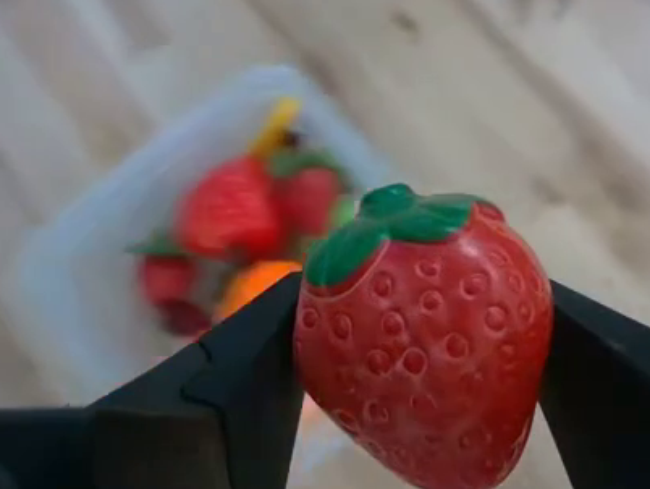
### the large red strawberry located at (424, 326) how wide
Use a full sentence.
The width across the large red strawberry located at (424, 326) works out to 3.7 cm.

### I'd like the distance from the camera to the large red strawberry located at (424, 326). Use a full sentence.
The photo places the large red strawberry located at (424, 326) at a depth of 7.1 cm.

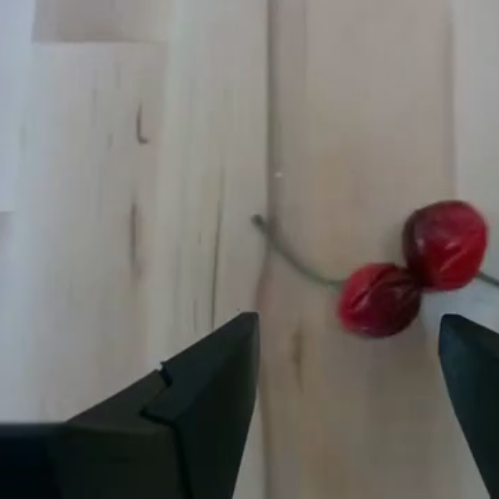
### the small red berry located at (379, 305) how wide
Use a full sentence.
The width across the small red berry located at (379, 305) works out to 2.1 cm.

### I'd like the distance from the camera to the small red berry located at (379, 305). Use a full sentence.
The photo places the small red berry located at (379, 305) at a depth of 11.3 cm.

